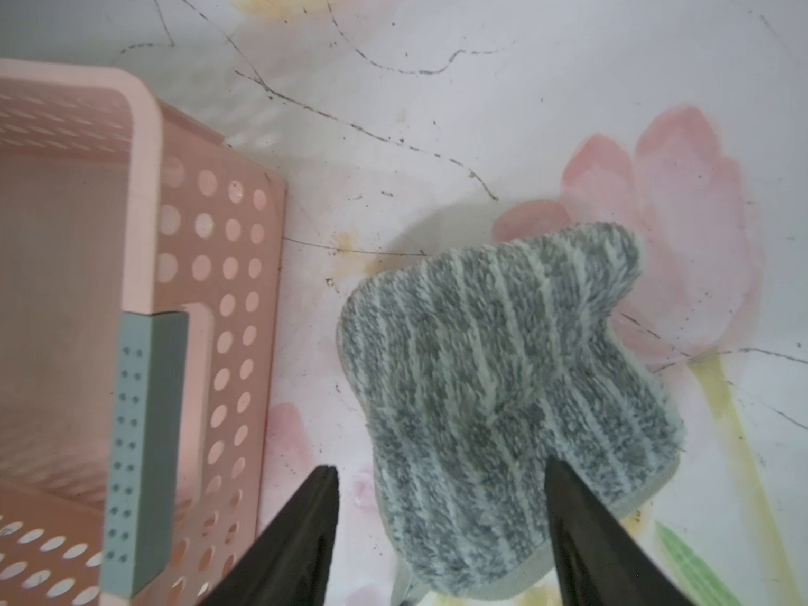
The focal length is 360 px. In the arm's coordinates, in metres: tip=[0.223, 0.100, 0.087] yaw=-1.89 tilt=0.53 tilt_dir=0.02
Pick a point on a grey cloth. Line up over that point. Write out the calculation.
Grey cloth: at (496, 377)
Going straight down, the gripper lands at: (453, 443)
Offset right in the image ≈ 0.014 m
Offset up in the image ≈ 0.021 m
Image right, in the arm's axes = (cos(yaw), sin(yaw)) = (cos(-1.89), sin(-1.89)) = (-0.314, -0.949)
Image up, in the arm's axes = (-sin(yaw), cos(yaw)) = (0.949, -0.314)
Move = offset right × image right + offset up × image up = 0.014 × (-0.314, -0.949) + 0.021 × (0.949, -0.314) = (0.016, -0.020) m
New position = tip + move = (0.223, 0.100) + (0.016, -0.020) = (0.239, 0.080) m
Distance to move = √(0.016² + (-0.020)²) = 0.026 m
Lined up already (within 0.02 m)? 0.026 ≥ 0.02, so no
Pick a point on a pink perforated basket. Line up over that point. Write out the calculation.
Pink perforated basket: at (101, 212)
Going straight down, the gripper lands at: (453, 443)
Offset right in the image ≈ -0.212 m
Offset up in the image ≈ 0.089 m
Image right, in the arm's axes = (cos(yaw), sin(yaw)) = (cos(-1.89), sin(-1.89)) = (-0.314, -0.949)
Image up, in the arm's axes = (-sin(yaw), cos(yaw)) = (0.949, -0.314)
Move = offset right × image right + offset up × image up = -0.212 × (-0.314, -0.949) + 0.089 × (0.949, -0.314) = (0.151, 0.173) m
New position = tip + move = (0.223, 0.100) + (0.151, 0.173) = (0.374, 0.273) m
Distance to move = √(0.151² + 0.173²) = 0.230 m
Lined up already (within 0.02 m)? 0.230 ≥ 0.02, so no
